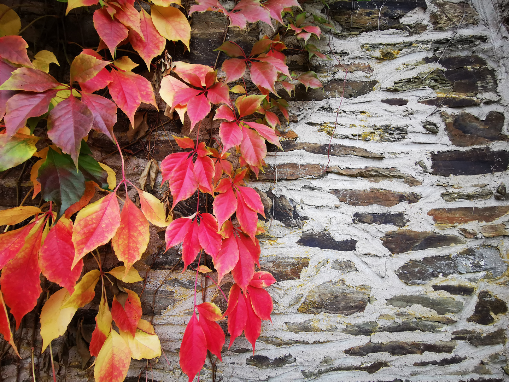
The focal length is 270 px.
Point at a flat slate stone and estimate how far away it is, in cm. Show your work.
Pixel: (325, 149)
Opposite edges: (267, 145), (385, 156)
Size in the image = √((385 - 267)² + (156 - 145)²) = 119 px
Real size ≈ 22.0 cm
Distance from the camera = focal length · real size / size in the image = 270 · 22.0 / 119 = 49.9 cm
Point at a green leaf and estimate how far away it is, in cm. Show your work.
Pixel: (60, 180)
Opposite edges: (50, 147), (68, 208)
Size in the image = √((68 - 50)² + (208 - 147)²) = 64 px
Real size ≈ 7.8 cm
Distance from the camera = focal length · real size / size in the image = 270 · 7.8 / 64 = 32.9 cm
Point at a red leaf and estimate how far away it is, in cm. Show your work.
Pixel: (60, 256)
Opposite edges: (57, 221), (69, 294)
Size in the image = √((69 - 57)² + (294 - 221)²) = 74 px
Real size ≈ 9.4 cm
Distance from the camera = focal length · real size / size in the image = 270 · 9.4 / 74 = 34.3 cm
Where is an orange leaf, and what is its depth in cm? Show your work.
Pixel: (95, 225)
Opposite edges: (72, 267), (116, 195)
Size in the image = √((116 - 72)² + (267 - 195)²) = 84 px
Real size ≈ 10.2 cm
Distance from the camera = focal length · real size / size in the image = 270 · 10.2 / 84 = 32.8 cm
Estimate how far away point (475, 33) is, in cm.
50.2
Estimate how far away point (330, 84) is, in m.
0.504
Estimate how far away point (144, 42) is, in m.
0.391
